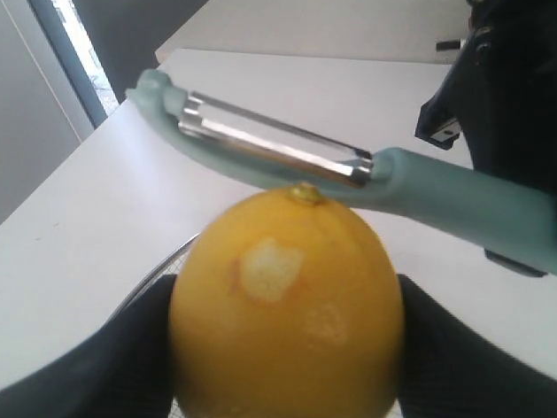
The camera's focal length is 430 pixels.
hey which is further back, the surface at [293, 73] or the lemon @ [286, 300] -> surface at [293, 73]
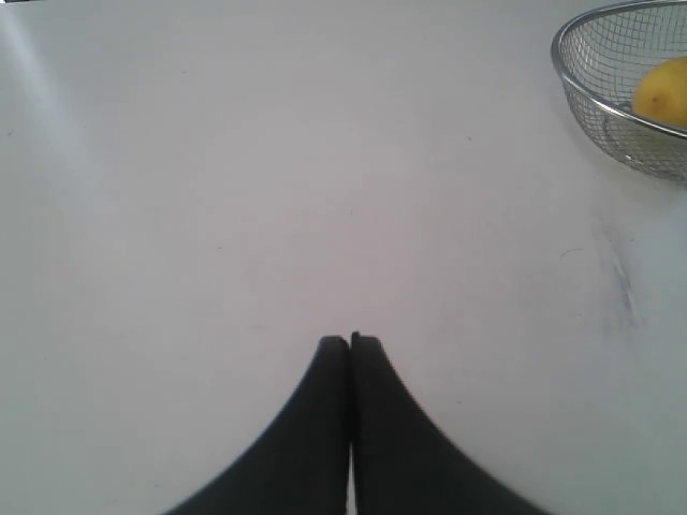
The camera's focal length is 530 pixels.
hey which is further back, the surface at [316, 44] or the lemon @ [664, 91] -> surface at [316, 44]
